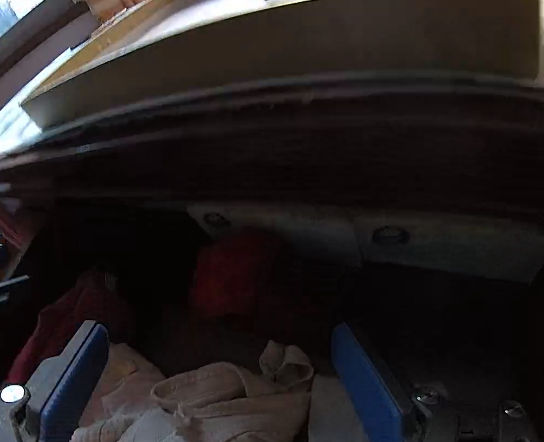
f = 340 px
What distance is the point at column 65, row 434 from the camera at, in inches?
Somewhere near 2.6 inches.
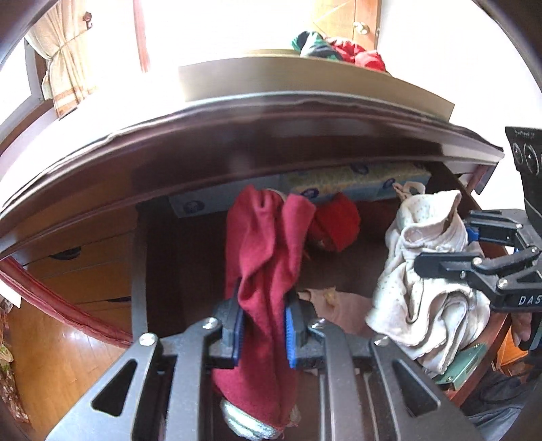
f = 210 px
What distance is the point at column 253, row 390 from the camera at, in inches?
Somewhere near 3.5 inches.
